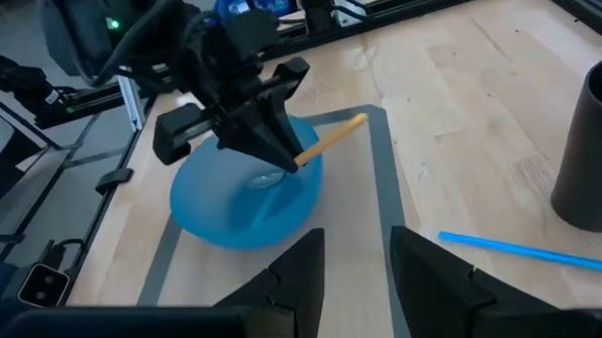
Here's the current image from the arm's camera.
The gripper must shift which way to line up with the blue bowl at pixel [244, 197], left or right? Left
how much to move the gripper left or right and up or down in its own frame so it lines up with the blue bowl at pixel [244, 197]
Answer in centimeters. 11.1 centimeters to the left, then 10.4 centimeters down
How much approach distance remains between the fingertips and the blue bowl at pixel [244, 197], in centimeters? 28.0 centimeters
